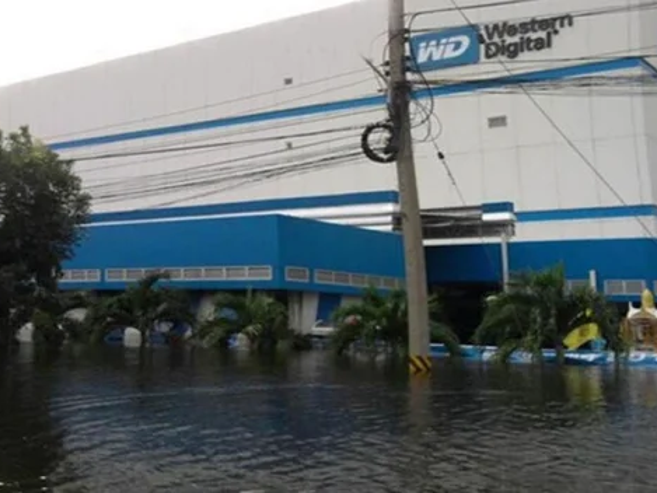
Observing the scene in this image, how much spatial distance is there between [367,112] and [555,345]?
2524 cm

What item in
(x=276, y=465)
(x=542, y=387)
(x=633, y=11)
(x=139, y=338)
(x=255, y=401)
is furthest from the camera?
(x=633, y=11)

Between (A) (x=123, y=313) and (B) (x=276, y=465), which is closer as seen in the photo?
(B) (x=276, y=465)

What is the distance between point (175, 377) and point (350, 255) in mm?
18618

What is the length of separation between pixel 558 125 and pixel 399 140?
24.9 metres

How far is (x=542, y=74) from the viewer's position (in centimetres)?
3881

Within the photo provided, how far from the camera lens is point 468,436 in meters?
8.56

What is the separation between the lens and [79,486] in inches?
242

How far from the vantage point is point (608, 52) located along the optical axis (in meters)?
37.6

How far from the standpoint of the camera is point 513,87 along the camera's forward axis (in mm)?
38130

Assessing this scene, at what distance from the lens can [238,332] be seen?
2807 cm

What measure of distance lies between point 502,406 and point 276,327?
1725 cm

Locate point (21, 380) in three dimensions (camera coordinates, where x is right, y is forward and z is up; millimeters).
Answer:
(-5339, 14490, -2329)

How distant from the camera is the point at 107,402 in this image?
1148cm

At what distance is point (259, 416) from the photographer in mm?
10127

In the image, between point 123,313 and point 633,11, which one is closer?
point 123,313

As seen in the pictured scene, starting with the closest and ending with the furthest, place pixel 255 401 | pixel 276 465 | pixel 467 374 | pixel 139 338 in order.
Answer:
1. pixel 276 465
2. pixel 255 401
3. pixel 467 374
4. pixel 139 338

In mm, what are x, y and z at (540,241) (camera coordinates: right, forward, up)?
(9348, 36172, 217)

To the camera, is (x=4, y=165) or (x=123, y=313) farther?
(x=123, y=313)

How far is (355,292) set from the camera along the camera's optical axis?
33.7m

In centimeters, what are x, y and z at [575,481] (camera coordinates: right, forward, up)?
(191, 632, -181)

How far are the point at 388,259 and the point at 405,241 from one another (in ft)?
62.9

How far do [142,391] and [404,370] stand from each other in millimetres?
6863
